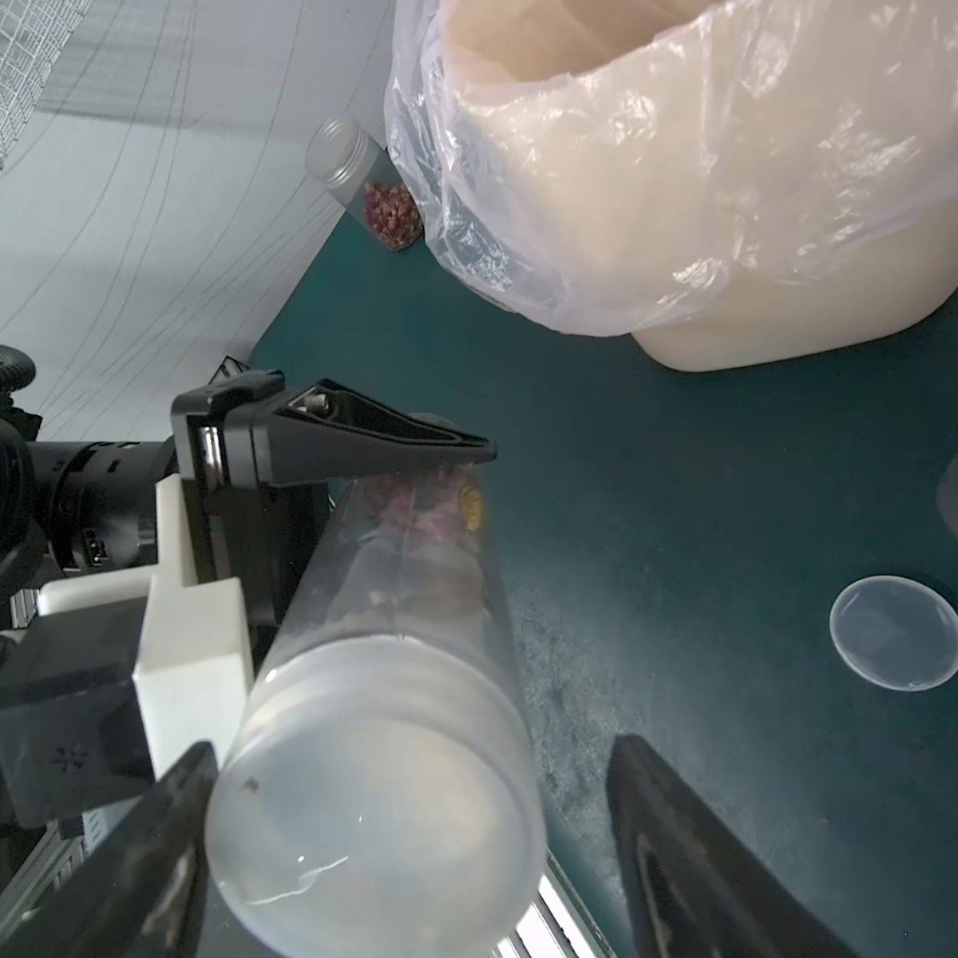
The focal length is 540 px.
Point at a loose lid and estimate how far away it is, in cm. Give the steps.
Position in the image: (899, 632)
Edges: (877, 685), (918, 582)
Span in pixels = √((918 − 877)² + (685 − 582)²) = 111 px
True span ≈ 5.7 cm
Depth = focal length × true span / span in pixels = 540 × 5.7 / 111 = 27.7 cm
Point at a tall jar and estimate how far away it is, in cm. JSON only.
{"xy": [395, 596], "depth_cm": 10.3}
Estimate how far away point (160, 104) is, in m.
0.527
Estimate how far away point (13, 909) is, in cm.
66.6
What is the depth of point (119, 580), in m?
0.128
